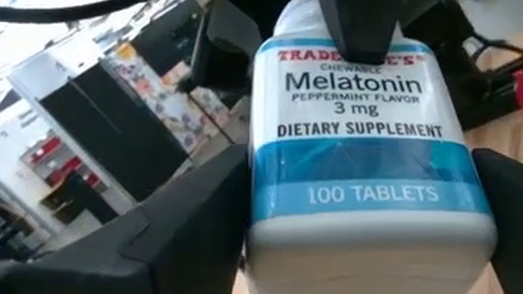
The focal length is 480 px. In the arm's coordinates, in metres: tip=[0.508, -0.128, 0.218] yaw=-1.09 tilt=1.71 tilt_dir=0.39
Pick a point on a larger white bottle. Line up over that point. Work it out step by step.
Larger white bottle: pixel (370, 241)
Spot straight below the gripper: (362, 166)
Offset right in the image ≈ -0.003 m
Offset up in the image ≈ -0.027 m
Image right, in the arm's axes = (cos(yaw), sin(yaw)) = (cos(-1.09), sin(-1.09)) = (0.462, -0.887)
Image up, in the arm's axes = (-sin(yaw), cos(yaw)) = (0.887, 0.462)
Move = offset right × image right + offset up × image up = -0.003 × (0.462, -0.887) + (-0.027) × (0.887, 0.462) = (-0.025, -0.010) m
Target = tip + move = (0.508, -0.128) + (-0.025, -0.010) = (0.483, -0.138) m
Distance to move = √((-0.025)² + (-0.010)²) = 0.027 m
Lined up before the move (within 0.02 m)? 0.027 ≥ 0.02, so no
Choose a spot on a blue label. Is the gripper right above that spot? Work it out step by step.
Blue label: pixel (319, 175)
Spot straight below the gripper: (362, 166)
Offset right in the image ≈ -0.006 m
Offset up in the image ≈ -0.017 m
Image right, in the arm's axes = (cos(yaw), sin(yaw)) = (cos(-1.09), sin(-1.09)) = (0.462, -0.887)
Image up, in the arm's axes = (-sin(yaw), cos(yaw)) = (0.887, 0.462)
Move = offset right × image right + offset up × image up = -0.006 × (0.462, -0.887) + (-0.017) × (0.887, 0.462) = (-0.018, -0.003) m
Target = tip + move = (0.508, -0.128) + (-0.018, -0.003) = (0.490, -0.131) m
Distance to move = √((-0.018)² + (-0.003)²) = 0.018 m
Lined up (within 0.02 m)? 0.018 < 0.02, so yes
